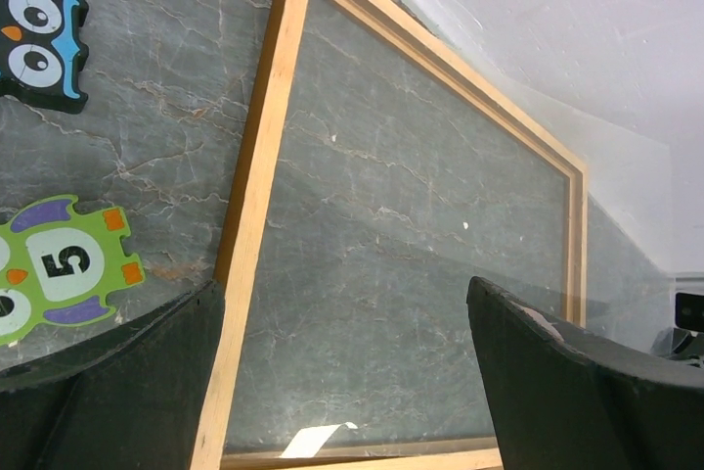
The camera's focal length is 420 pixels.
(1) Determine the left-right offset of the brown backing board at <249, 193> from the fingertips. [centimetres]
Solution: 5.3 centimetres left, more or less.
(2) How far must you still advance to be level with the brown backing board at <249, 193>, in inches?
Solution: About 3.5 inches, forward only.
